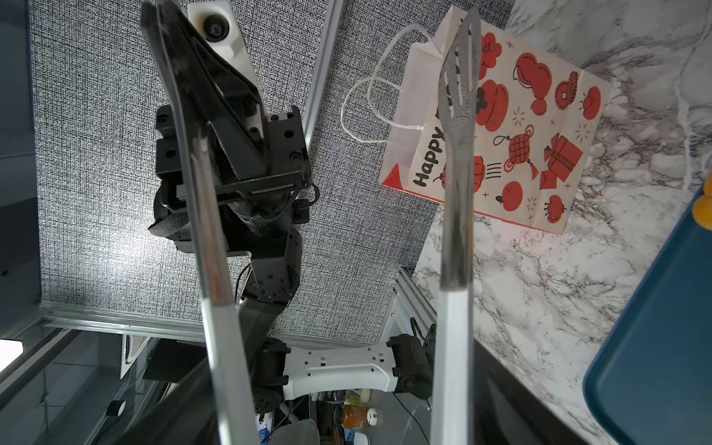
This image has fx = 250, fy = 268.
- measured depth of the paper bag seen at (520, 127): 32.3 centimetres
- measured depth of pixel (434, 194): 31.8 centimetres
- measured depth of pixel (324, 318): 79.8 centimetres
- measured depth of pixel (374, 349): 46.2 centimetres
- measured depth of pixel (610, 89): 34.8 centimetres
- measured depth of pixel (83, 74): 52.0 centimetres
